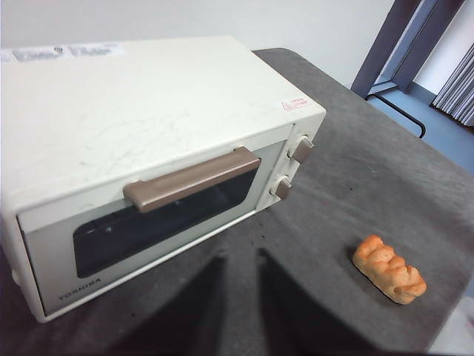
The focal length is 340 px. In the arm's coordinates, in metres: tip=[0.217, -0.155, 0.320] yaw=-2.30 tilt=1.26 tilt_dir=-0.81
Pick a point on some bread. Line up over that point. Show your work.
Bread: pixel (390, 269)
Spot straight below the gripper: below the picture
Offset right in the picture ≈ 0.274 m
Offset up in the picture ≈ 0.220 m
Picture right, in the arm's axes = (cos(yaw), sin(yaw)) = (cos(-2.30), sin(-2.30)) = (-0.666, -0.746)
Picture up, in the arm's axes = (-sin(yaw), cos(yaw)) = (0.746, -0.666)
Move = offset right × picture right + offset up × picture up = 0.274 × (-0.666, -0.746) + 0.220 × (0.746, -0.666) = (-0.018, -0.351) m
Target = tip + move = (0.217, -0.155) + (-0.018, -0.351) = (0.199, -0.506) m
Length of the move = √((-0.018)² + (-0.351)²) = 0.351 m
Lined up to begin with (within 0.02 m)? 0.351 ≥ 0.02, so no
